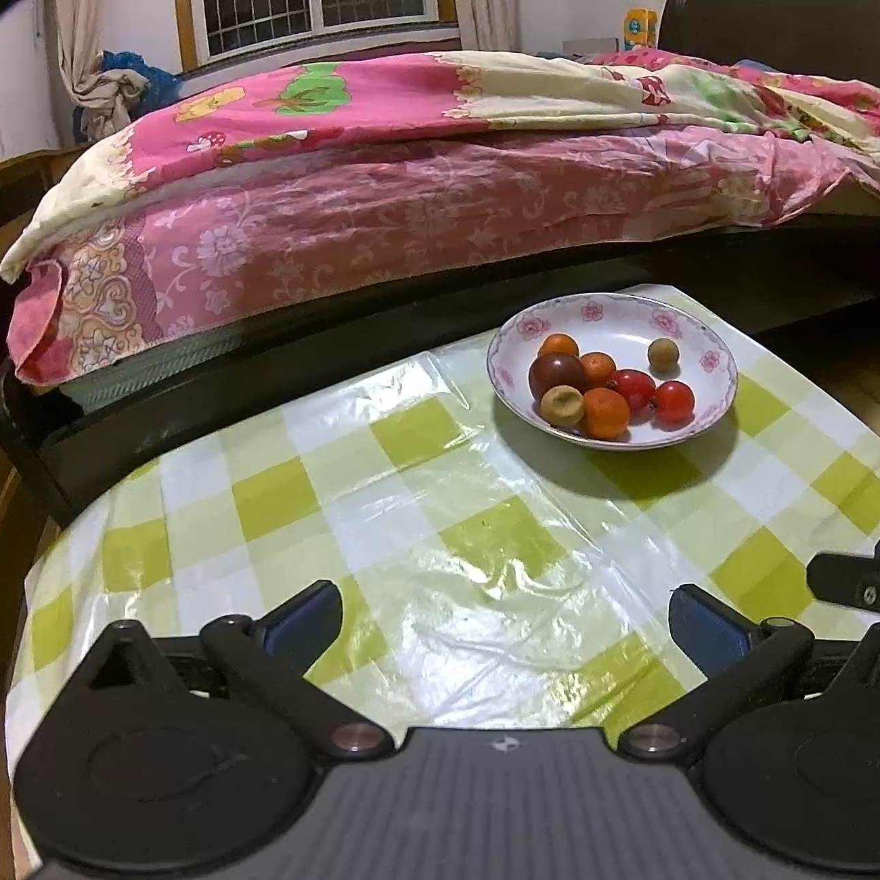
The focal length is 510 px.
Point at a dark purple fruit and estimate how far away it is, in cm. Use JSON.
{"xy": [551, 371], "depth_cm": 32.8}
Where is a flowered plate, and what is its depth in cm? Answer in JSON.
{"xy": [619, 325], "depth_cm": 40.7}
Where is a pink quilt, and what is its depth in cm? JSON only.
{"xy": [223, 221], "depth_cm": 30.0}
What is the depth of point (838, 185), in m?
0.474
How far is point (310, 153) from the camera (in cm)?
32.0
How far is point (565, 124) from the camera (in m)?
0.384
